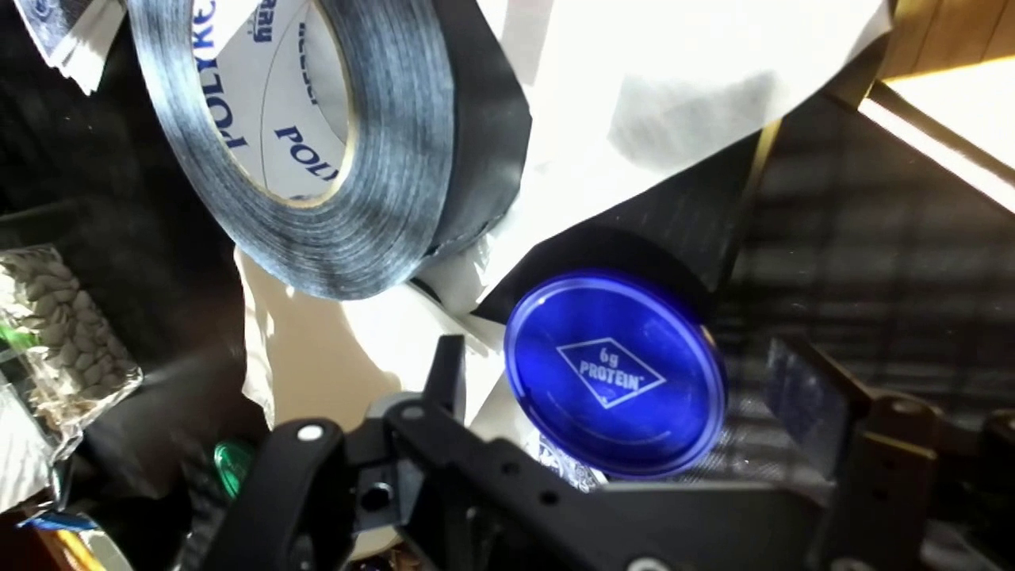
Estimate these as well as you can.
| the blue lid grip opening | 90 millimetres |
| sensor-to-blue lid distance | 224 millimetres |
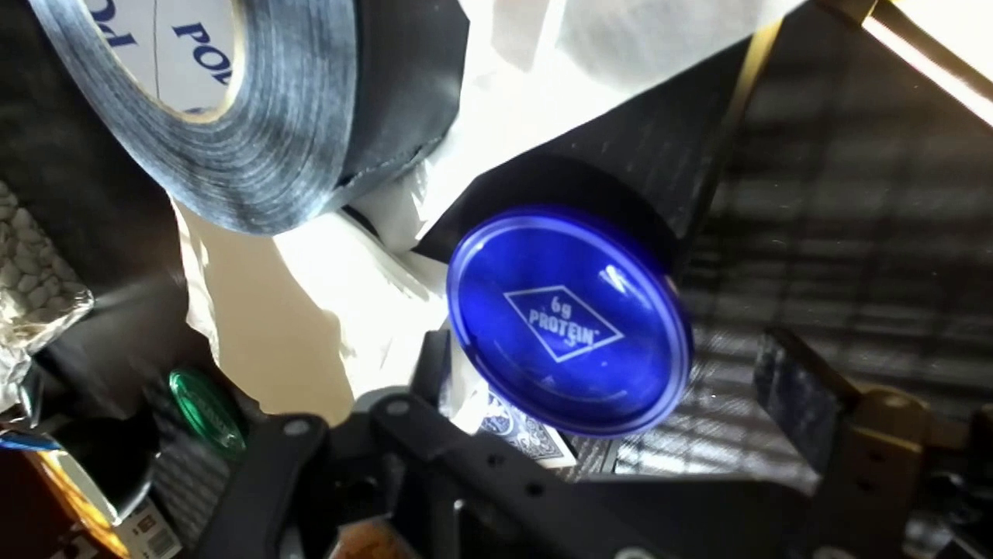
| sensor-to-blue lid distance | 195 millimetres |
